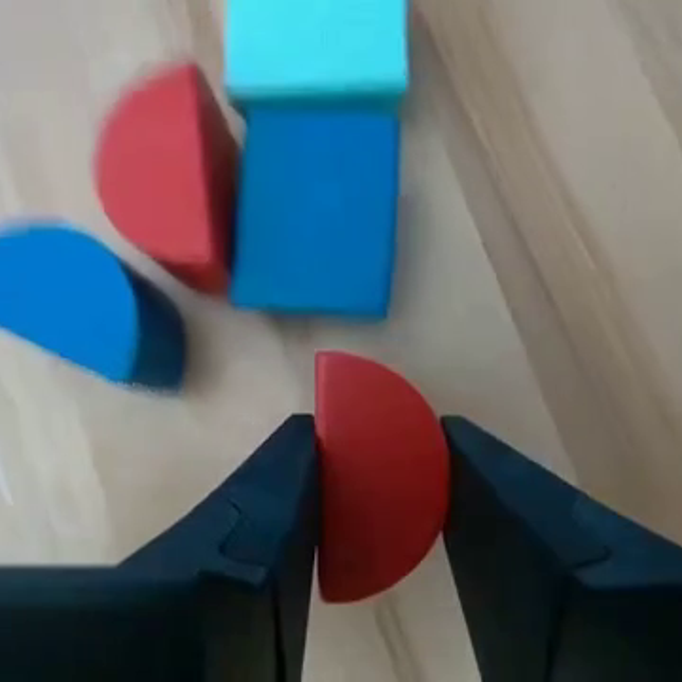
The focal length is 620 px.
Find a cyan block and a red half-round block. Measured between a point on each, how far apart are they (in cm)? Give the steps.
Cyan block: at (311, 48), depth ≈ 12.1 cm
Red half-round block: at (383, 453), depth ≈ 9.4 cm
Offset in the image plane ≈ 7.6 cm
Depth offset = 12.1 − 9.4 = 2.7 cm
Straight-line distance = √(offset in the image plane² + depth offset²) = √(7.6² + 2.7²) = 8.1 cm
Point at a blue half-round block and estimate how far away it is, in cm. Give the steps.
Location: (38, 281)
Edge pixels: (51, 350), (102, 244)
Span in pixels = √((102 − 51)² + (350 − 244)²) = 118 px
Real span ≈ 2.0 cm
Distance = focal length × real span / span in pixels = 620 × 2.0 / 118 = 10.5 cm
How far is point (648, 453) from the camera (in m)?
0.123
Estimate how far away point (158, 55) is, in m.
0.143
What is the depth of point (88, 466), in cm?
13.0
